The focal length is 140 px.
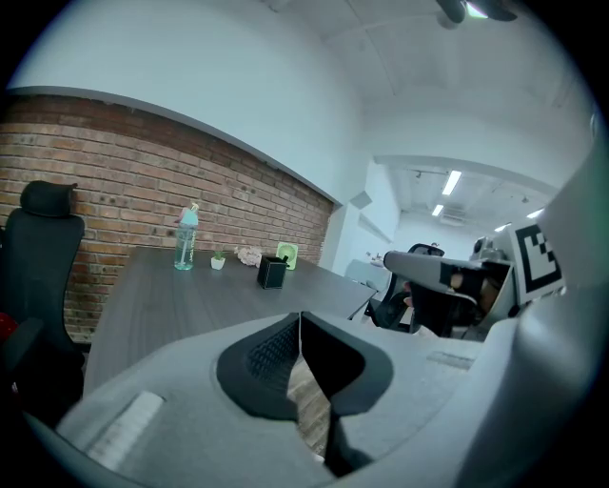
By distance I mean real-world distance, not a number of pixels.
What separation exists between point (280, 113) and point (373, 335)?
1.170 m

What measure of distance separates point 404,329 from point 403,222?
16.634 feet

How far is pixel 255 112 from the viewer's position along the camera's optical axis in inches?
25.97

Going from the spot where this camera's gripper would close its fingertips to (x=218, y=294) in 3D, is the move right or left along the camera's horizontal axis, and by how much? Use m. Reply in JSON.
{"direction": "left", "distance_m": 0.297}

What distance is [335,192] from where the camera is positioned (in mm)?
1466

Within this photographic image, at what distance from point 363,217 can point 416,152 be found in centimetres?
128.5

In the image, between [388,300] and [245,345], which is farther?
[388,300]

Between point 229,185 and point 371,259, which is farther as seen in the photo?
point 371,259

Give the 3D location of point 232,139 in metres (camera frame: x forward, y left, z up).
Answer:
(0.662, 0.394, 0.580)

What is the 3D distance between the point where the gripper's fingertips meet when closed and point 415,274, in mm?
107

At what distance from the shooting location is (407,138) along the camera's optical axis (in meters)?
1.265

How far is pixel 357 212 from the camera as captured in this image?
1843mm

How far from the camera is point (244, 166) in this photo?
852mm

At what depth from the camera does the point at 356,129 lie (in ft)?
4.984

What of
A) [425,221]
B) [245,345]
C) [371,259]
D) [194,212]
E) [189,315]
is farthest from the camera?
[425,221]

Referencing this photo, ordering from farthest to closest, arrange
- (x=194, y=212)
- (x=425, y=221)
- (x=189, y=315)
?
(x=425, y=221)
(x=194, y=212)
(x=189, y=315)

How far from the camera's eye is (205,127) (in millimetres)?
535

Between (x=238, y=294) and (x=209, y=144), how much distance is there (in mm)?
837

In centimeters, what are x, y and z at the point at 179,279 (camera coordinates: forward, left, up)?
(42.3, 45.2, -13.6)

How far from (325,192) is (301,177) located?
13.51 inches

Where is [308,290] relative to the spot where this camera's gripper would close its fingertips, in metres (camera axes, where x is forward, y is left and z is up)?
(0.563, -0.021, -0.177)

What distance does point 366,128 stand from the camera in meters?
1.584

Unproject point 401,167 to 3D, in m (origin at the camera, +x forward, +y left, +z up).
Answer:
(2.804, -2.336, 1.792)

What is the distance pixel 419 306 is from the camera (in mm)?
142

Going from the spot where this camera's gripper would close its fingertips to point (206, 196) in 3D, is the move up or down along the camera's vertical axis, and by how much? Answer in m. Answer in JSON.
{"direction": "up", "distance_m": 0.323}

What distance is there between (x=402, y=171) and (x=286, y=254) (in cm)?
376.2

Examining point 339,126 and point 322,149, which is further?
point 339,126
